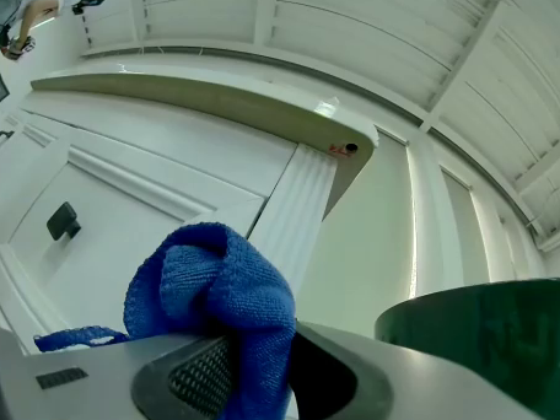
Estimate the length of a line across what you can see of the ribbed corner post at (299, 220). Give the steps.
True size ≈ 5.3 cm
Endpoints: (263, 208), (320, 227)
Size in the image = √((320 - 263)² + (227 - 208)²) = 60 px
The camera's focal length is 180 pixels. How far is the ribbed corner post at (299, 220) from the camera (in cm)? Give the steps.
Distance = focal length × true size / size in the image = 180 × 5.3 / 60 = 15.9 cm
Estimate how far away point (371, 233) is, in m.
1.05
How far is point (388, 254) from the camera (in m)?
1.00
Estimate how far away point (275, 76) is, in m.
1.67
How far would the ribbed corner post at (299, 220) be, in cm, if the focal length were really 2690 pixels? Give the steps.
Distance = focal length × true size / size in the image = 2690 × 5.3 / 60 = 237.6 cm
